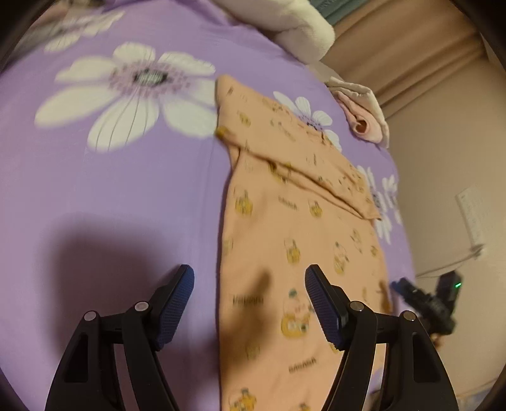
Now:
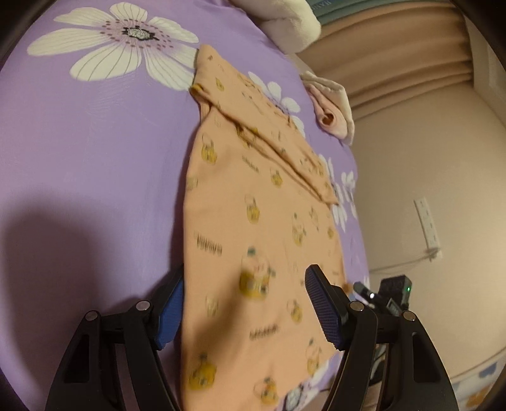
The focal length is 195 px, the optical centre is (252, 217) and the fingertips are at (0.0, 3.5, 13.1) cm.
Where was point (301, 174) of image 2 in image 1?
[340, 197]
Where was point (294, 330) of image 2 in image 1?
[333, 360]
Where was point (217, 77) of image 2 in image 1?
[241, 112]
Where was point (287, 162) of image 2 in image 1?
[325, 189]
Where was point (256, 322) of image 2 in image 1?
[296, 357]
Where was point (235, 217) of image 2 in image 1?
[275, 265]
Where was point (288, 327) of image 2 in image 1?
[327, 358]
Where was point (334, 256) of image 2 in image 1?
[379, 274]
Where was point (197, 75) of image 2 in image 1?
[220, 115]
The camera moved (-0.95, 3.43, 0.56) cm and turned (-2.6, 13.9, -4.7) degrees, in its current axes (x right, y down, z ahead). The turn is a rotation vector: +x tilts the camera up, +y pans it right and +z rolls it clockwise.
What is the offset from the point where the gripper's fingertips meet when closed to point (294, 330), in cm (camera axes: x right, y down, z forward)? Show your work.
In image 1: (333, 360)
Lens distortion: too large to triangulate
Estimated depth ≈ 16.9 cm
Right of the camera ≈ 4.3 cm
Down from the camera ≈ 11.4 cm
Offset = (right, down, depth) - fingertips = (4.3, 11.4, 16.9) - (0.0, 3.5, 13.1) = (4.3, 7.9, 3.8) cm
Would closing now pinch that exact spot? no
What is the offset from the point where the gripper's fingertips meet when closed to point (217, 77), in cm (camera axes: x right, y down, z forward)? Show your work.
In image 1: (241, 112)
Lens distortion: too large to triangulate
Estimated depth ≈ 20.7 cm
Right of the camera ≈ -4.6 cm
Down from the camera ≈ -18.4 cm
Offset = (right, down, depth) - fingertips = (-4.6, -18.4, 20.7) - (0.0, 3.5, 13.1) = (-4.6, -21.9, 7.6) cm
Would closing now pinch that exact spot? no
